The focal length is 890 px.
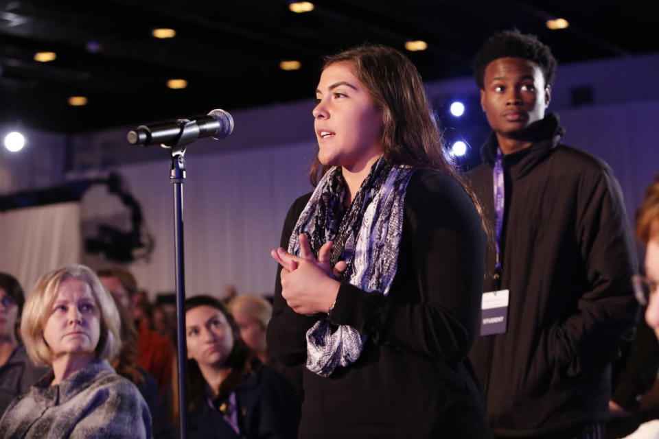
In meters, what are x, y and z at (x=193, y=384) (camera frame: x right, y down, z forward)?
(-0.55, 0.67, 3.62)

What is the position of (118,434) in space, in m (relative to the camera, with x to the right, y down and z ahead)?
(-0.60, 0.61, 2.53)

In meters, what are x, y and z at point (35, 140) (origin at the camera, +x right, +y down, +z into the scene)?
(-3.81, -1.02, 11.55)

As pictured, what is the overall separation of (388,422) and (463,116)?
2.25 m

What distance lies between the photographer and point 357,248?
1.71 metres

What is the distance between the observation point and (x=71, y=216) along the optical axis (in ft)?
34.8

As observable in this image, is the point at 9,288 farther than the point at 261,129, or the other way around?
the point at 261,129

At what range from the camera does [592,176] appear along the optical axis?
2439mm

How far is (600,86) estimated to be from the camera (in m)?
8.85

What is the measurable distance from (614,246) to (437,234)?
0.91m

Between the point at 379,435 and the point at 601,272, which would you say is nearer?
the point at 379,435

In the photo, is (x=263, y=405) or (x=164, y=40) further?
(x=164, y=40)

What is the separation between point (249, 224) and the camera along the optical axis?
33.8 ft

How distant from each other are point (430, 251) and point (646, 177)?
6978 millimetres

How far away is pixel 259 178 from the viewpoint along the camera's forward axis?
404 inches

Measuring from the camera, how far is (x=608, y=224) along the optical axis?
7.91 ft

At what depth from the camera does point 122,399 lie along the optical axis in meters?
2.59

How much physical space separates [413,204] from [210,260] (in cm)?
903

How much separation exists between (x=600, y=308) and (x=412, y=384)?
920mm

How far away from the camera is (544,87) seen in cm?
275

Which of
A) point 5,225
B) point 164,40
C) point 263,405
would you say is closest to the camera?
point 263,405

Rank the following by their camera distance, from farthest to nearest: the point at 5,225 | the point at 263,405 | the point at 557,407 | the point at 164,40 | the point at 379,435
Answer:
the point at 5,225
the point at 164,40
the point at 263,405
the point at 557,407
the point at 379,435

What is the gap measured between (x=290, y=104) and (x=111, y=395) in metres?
8.38
